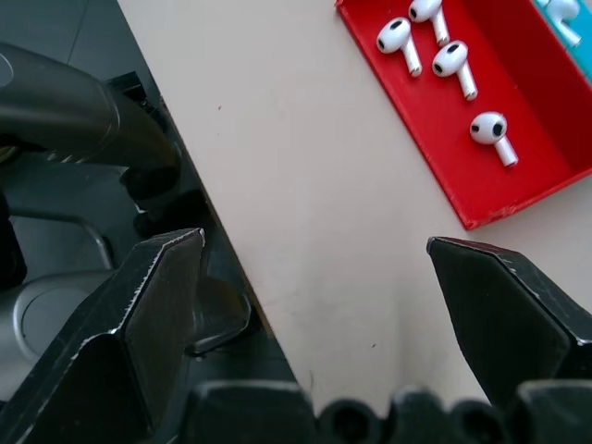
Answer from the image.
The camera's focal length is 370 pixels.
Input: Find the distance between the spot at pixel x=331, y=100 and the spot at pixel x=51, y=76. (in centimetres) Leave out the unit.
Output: 29
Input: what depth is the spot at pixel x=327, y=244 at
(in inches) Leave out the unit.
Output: 7
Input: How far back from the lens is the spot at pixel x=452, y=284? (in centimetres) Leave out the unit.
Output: 9
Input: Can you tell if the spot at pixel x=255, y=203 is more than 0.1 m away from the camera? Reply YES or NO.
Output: YES.
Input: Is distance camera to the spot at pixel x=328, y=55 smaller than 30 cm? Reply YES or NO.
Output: YES.
